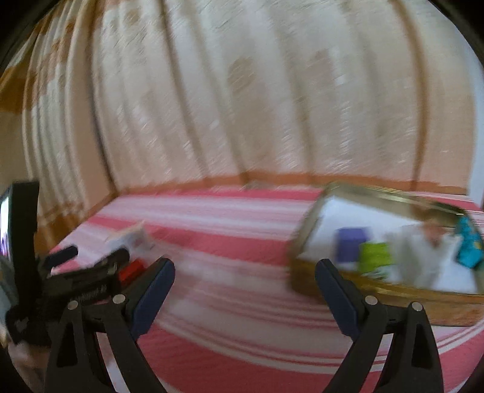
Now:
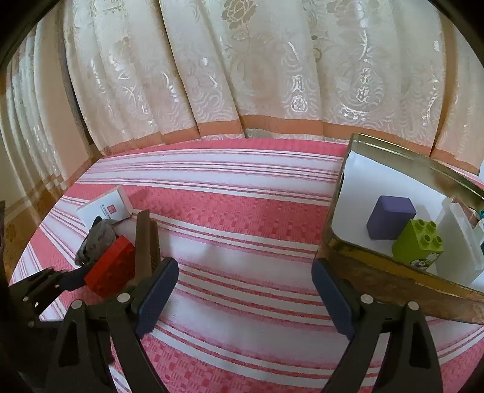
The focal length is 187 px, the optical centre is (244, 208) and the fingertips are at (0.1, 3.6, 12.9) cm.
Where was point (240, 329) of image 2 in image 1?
[237, 326]
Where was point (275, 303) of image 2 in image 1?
[263, 308]
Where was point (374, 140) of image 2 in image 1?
[349, 185]
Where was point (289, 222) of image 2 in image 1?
[272, 252]
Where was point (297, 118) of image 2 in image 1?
[288, 172]
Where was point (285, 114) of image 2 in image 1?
[278, 169]
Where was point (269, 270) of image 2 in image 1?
[255, 285]
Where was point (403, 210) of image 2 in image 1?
[354, 237]
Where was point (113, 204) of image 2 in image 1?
[136, 238]
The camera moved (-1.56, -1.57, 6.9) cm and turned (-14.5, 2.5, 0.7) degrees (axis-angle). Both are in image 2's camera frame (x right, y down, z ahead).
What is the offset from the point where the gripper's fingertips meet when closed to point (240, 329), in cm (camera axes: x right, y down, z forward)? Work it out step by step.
Same point in image 1: (237, 326)
Lens distortion: large, but it has little effect on this depth
Without the rotation = (237, 326) rotated by (14.5, -2.5, -0.7) degrees = (231, 268)
Parallax in y = 268 − 329 = -61 px
Pixels from centre = 268 − 208 = 60 px
Depth = (focal length × move down − pixels from centre × move ahead) / parallax = (187 × (-1.57) − 60 × 6.9) / (-61) = (-293.59 − 414) / (-61) = -707.59 / (-61) = 11.6 cm
Right of the camera ≈ -0.3 cm
Down from the camera ≈ 8.9 cm
Offset = (right, down, depth) − fingertips = (-0.3, 8.9, 11.6) − (0.1, 3.6, 12.9) = (-0.4, 5.3, -1.3) cm
Between the fingers? no
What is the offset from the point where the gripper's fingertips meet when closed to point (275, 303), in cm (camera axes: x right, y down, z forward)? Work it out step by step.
Same point in image 1: (263, 308)
Lens distortion: too large to triangulate
Estimated depth ≈ 12.4 cm
Right of the camera ≈ 2.3 cm
Down from the camera ≈ 7.1 cm
Offset = (right, down, depth) − fingertips = (2.3, 7.1, 12.4) − (0.1, 3.6, 12.9) = (2.2, 3.5, -0.5) cm
Between the fingers? no
